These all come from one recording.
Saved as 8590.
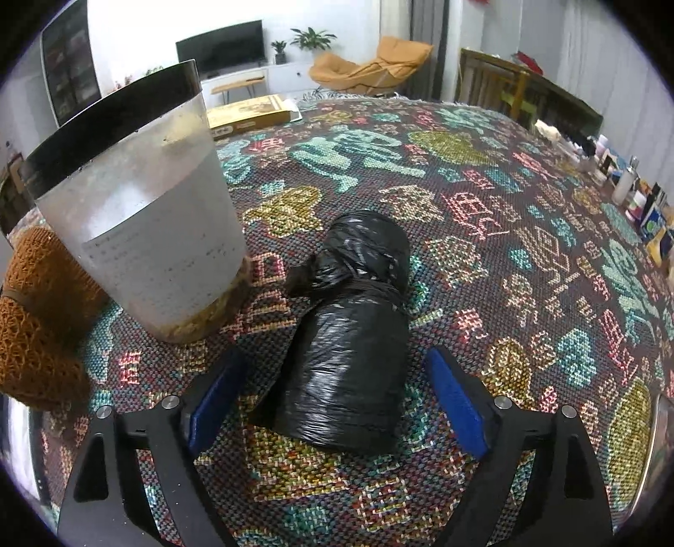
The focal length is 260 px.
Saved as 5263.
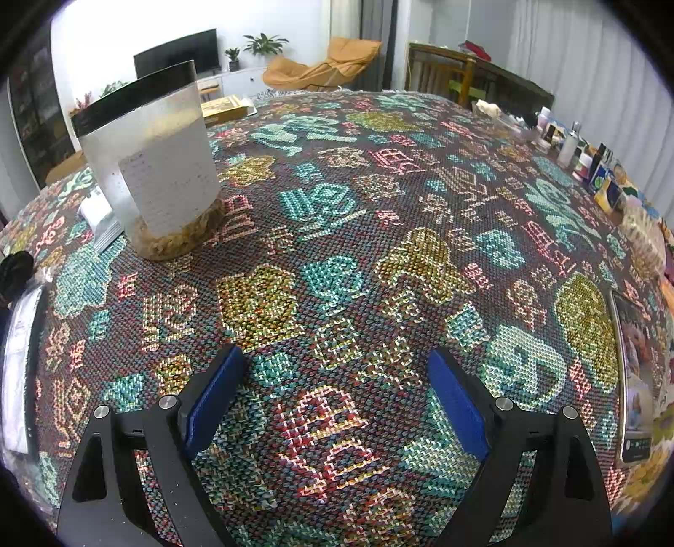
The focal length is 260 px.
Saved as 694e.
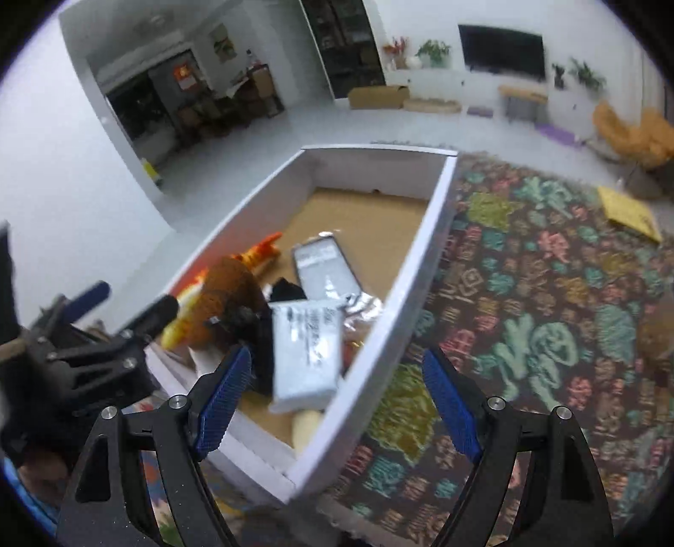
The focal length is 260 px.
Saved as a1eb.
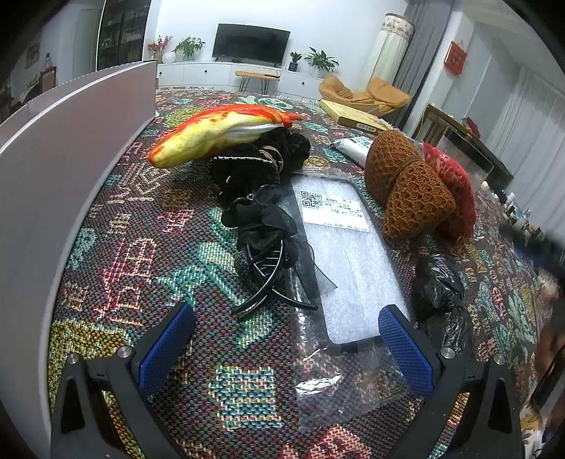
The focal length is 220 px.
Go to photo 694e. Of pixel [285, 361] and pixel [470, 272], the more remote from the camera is pixel [470, 272].
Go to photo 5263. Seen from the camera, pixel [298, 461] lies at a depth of 0.094 m.
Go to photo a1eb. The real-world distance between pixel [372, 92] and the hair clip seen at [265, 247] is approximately 2.778 m.
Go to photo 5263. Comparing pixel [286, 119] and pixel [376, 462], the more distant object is pixel [286, 119].
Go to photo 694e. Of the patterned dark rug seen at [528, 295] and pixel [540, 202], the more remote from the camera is pixel [540, 202].
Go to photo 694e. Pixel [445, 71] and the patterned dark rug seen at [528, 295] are 3.005 m apart.
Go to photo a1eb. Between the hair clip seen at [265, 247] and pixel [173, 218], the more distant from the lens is pixel [173, 218].
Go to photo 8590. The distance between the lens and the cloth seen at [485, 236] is 0.177 m.
